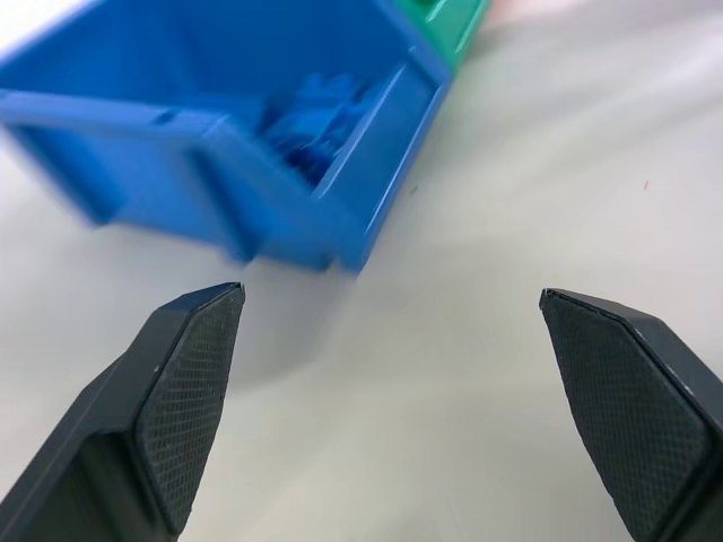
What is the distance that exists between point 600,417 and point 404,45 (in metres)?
0.170

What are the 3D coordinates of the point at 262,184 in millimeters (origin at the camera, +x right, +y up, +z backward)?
(-30, 27, -135)

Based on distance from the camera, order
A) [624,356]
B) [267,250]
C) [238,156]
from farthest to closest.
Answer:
1. [267,250]
2. [238,156]
3. [624,356]

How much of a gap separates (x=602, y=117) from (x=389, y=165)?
0.125m

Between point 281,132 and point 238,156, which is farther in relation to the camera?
point 281,132

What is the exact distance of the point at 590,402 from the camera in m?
0.082

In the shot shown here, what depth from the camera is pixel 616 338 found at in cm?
7.5

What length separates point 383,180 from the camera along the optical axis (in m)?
0.180

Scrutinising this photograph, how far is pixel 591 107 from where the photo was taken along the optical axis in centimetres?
23.2

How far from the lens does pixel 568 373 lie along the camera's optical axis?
0.299 ft

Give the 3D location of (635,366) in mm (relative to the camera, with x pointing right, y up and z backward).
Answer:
(43, -15, -69)

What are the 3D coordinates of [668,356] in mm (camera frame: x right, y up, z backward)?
(47, -13, -67)

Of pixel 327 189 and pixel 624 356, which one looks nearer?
pixel 624 356

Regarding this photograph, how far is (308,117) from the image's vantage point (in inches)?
8.89

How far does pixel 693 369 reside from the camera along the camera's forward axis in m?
0.065

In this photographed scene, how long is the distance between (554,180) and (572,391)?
139mm

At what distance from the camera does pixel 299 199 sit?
0.141 m

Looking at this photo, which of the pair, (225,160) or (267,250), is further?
(267,250)

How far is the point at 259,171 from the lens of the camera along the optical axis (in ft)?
0.437

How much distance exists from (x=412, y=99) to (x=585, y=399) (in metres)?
0.153

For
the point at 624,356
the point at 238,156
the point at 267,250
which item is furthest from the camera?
the point at 267,250

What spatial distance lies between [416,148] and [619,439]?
151 millimetres

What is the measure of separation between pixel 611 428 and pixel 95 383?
8.2 cm
